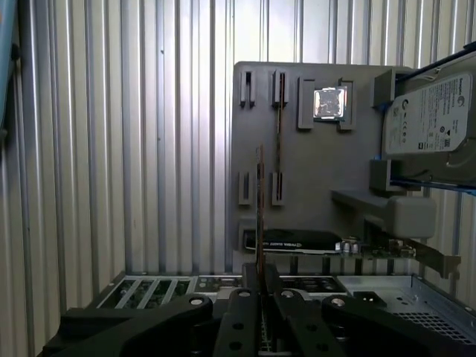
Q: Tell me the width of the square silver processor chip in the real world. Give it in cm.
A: 3.3 cm
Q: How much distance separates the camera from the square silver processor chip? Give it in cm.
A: 32.1 cm
